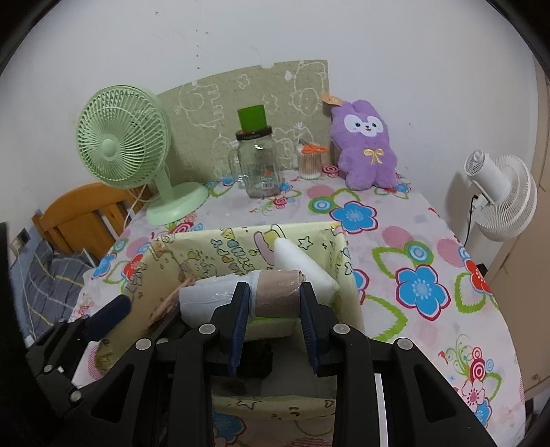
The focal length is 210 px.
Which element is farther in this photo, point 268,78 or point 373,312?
point 268,78

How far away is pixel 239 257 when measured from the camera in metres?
0.212

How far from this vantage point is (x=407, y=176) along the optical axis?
0.531 metres

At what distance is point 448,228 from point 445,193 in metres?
0.423

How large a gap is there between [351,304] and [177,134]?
0.562 metres

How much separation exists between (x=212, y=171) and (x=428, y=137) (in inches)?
24.95

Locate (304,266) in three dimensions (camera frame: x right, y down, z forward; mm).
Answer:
(23, 24, 157)

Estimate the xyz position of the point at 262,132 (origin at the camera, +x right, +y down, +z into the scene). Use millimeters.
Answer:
(-19, -189, 358)

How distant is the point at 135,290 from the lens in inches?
6.48

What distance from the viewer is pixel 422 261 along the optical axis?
0.242 m

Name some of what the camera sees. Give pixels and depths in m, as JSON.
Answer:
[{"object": "white foam block", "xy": [296, 261], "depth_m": 0.163}, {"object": "pale yellow cartoon-print fabric box", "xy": [351, 275], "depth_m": 0.137}]

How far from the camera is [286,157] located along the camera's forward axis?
1.710 ft

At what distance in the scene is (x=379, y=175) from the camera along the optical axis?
1.255ft

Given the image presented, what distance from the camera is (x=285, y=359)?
176mm

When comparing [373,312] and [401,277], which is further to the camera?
[401,277]

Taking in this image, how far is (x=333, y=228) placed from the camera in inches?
7.13

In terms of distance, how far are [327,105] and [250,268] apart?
0.433 m

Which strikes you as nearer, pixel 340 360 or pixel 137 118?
pixel 340 360
